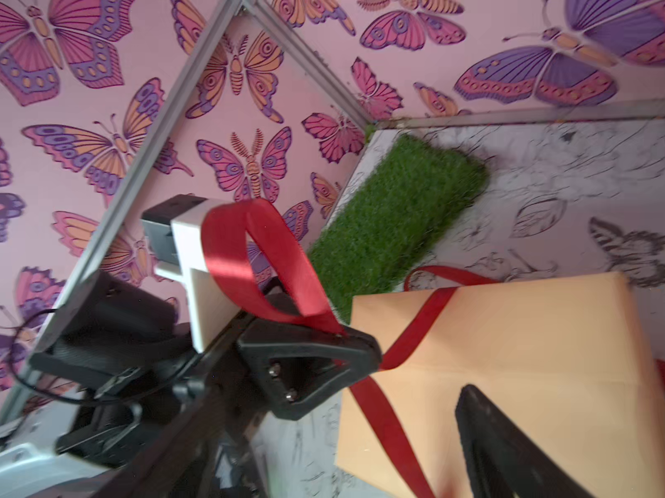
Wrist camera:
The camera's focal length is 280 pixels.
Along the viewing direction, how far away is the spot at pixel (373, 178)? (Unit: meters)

It's 0.579 m away.

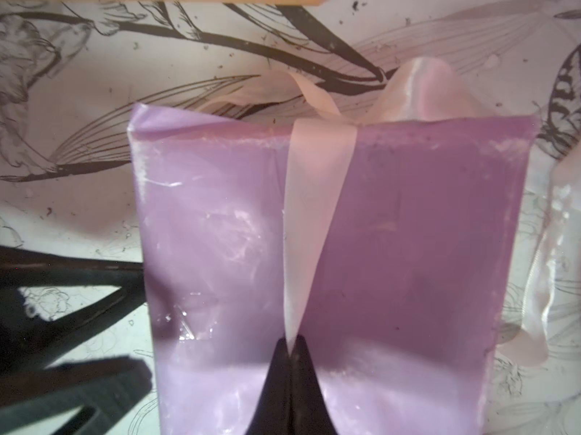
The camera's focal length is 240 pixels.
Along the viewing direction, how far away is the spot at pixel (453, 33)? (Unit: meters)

It's 0.139 m away.

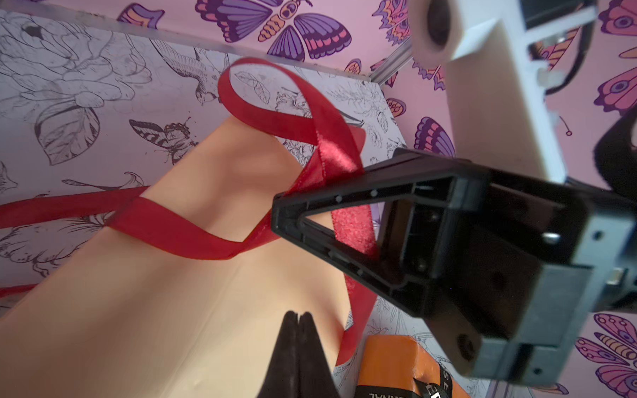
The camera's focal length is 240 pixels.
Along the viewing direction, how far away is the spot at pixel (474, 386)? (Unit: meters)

It's 0.485 m away.

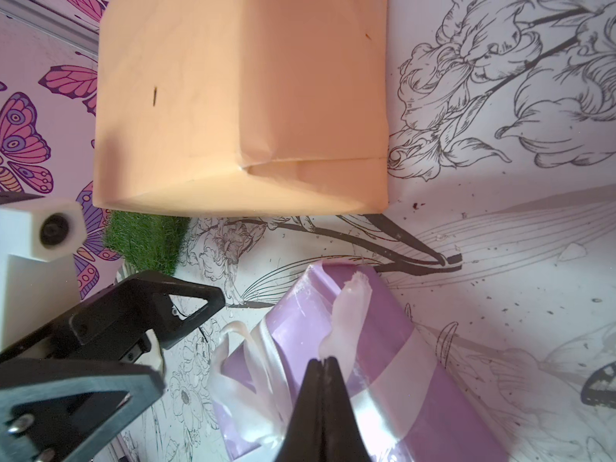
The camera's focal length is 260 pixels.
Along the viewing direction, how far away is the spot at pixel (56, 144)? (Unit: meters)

It's 0.558 m away.

